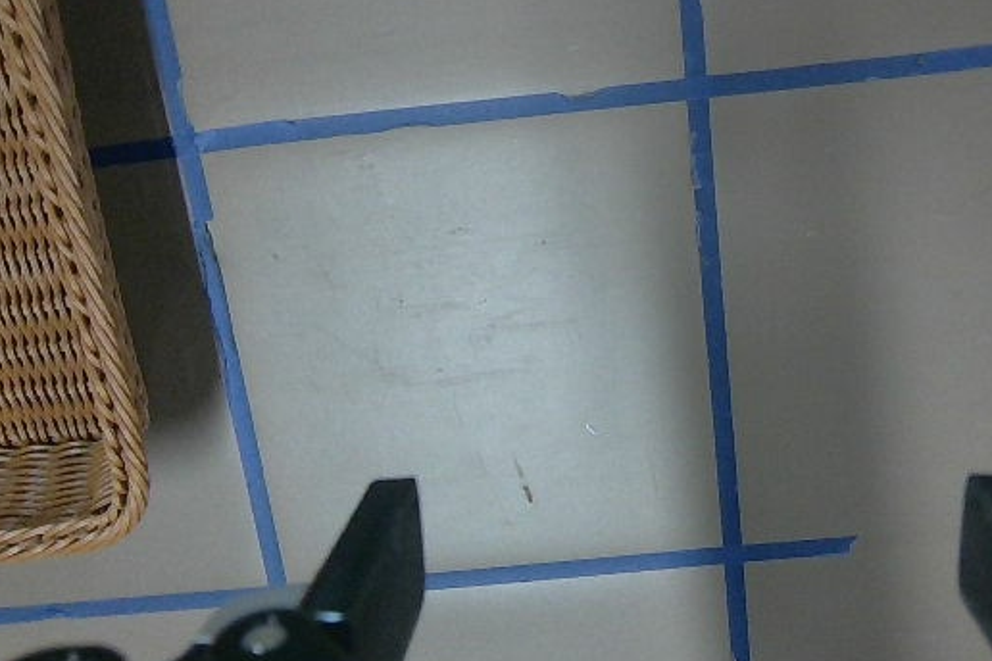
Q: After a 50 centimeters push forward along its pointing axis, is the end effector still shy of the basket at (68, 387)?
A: No
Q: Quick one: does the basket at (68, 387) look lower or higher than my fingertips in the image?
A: Higher
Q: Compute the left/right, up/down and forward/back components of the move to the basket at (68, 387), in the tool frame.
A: Left by 28.1 centimeters, down by 6.7 centimeters, forward by 25.2 centimeters
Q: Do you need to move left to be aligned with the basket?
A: Yes
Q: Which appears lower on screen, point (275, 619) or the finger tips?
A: Point (275, 619)
